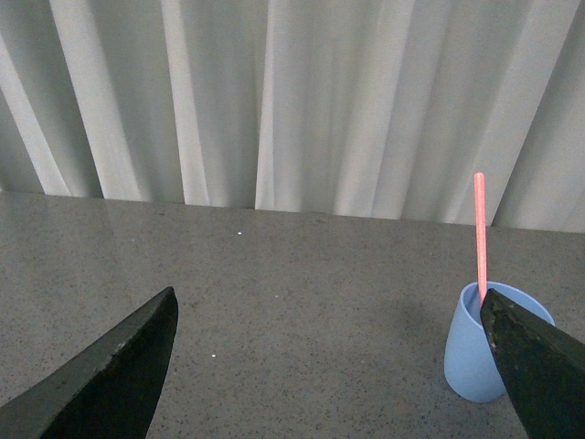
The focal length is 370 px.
The camera is separated from the spot at pixel (418, 262) by 0.553 m.
A string stretched from the spot at pixel (145, 101) to the spot at pixel (334, 293) would measure 0.434 m.
Comparing the spot at pixel (407, 408) with the spot at pixel (334, 293), the nearer to the camera is the spot at pixel (407, 408).
